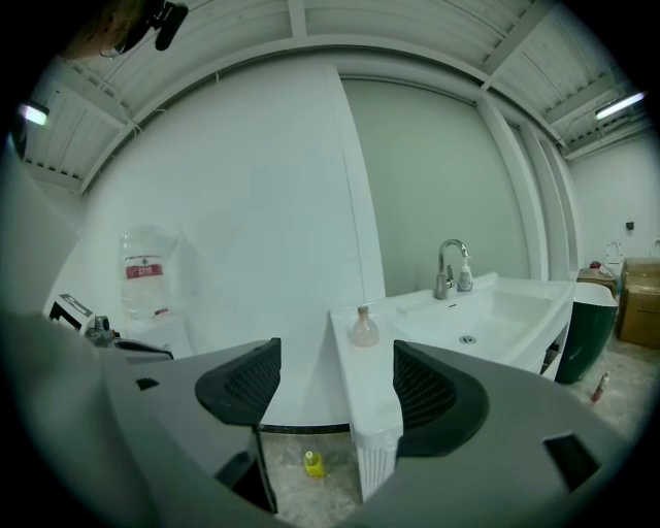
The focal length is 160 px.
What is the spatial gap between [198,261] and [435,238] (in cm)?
129.6

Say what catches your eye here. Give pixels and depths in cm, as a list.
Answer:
- bottle [363, 328]: 41.2 cm

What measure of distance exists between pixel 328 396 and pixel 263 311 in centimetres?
56.0

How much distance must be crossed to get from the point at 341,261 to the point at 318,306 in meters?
0.222

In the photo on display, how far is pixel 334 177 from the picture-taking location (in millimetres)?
654

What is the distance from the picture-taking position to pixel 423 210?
2.637 ft

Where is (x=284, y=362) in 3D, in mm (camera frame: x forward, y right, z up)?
(667, -231, -479)

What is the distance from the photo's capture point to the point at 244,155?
643 millimetres

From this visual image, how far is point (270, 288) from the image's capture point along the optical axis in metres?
0.658

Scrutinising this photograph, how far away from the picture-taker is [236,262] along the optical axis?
2.143 ft

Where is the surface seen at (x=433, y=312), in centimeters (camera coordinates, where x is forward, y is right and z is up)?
(55.6, 41.7, -20.1)

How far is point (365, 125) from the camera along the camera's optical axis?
0.804 meters

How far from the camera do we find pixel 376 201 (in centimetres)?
79.5

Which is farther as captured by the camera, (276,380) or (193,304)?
(193,304)

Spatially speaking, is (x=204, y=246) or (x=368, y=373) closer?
(x=368, y=373)

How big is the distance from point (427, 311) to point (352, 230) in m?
0.463

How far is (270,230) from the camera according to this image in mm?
653

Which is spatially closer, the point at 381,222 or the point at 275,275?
the point at 275,275
